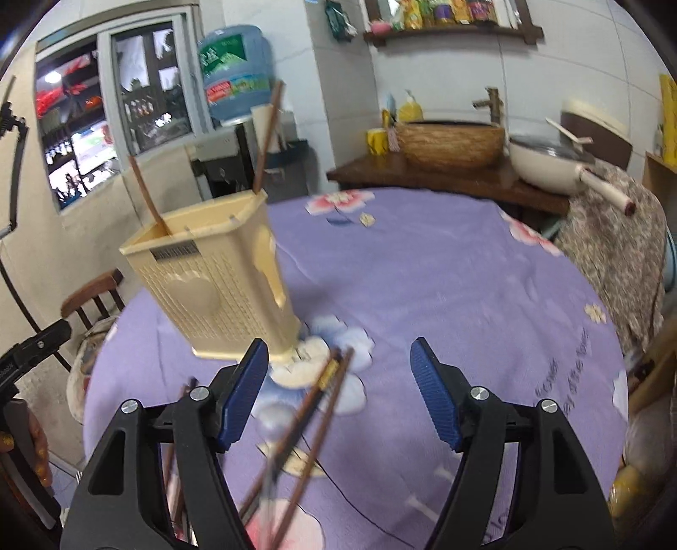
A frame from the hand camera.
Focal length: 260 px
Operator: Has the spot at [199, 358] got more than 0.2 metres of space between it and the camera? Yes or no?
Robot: yes
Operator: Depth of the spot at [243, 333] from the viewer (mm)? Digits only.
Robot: 237
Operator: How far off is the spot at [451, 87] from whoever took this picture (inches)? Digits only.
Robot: 31.7
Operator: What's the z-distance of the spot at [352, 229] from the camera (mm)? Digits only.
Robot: 463
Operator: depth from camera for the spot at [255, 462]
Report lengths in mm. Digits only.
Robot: 167
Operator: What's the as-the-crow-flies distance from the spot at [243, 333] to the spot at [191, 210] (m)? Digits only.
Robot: 0.137
